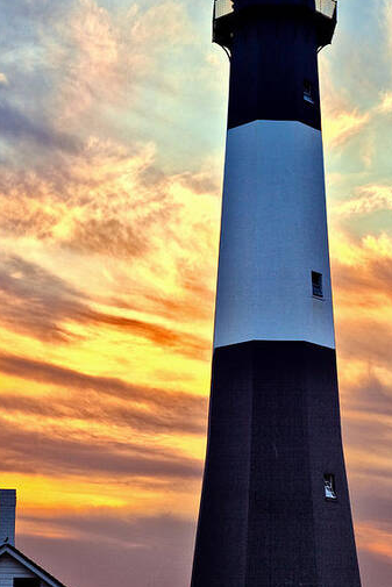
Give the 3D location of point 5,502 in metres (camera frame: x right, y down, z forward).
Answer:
(-6.16, 6.76, 40.12)

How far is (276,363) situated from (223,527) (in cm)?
639

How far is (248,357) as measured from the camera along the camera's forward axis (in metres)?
47.0

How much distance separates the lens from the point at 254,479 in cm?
4581

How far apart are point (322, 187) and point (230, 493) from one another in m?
13.0

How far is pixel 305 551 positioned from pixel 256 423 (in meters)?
4.97

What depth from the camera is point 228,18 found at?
5191 centimetres

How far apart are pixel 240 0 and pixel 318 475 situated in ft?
65.2

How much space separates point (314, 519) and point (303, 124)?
15.7 m

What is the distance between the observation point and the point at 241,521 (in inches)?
1795

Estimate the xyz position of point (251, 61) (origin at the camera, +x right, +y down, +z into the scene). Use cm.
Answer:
(227, -945, 5043)

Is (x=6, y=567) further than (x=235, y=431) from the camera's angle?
No

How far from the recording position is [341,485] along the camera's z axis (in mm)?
47062

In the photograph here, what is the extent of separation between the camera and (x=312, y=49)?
169 ft

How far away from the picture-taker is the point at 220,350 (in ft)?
159

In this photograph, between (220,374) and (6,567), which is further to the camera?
(220,374)

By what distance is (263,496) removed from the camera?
150 feet

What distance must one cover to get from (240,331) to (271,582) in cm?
946

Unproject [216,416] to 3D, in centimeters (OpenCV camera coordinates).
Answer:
(81, 475, 4788)

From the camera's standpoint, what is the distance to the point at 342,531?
46.3 m

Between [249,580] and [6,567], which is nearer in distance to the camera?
[6,567]
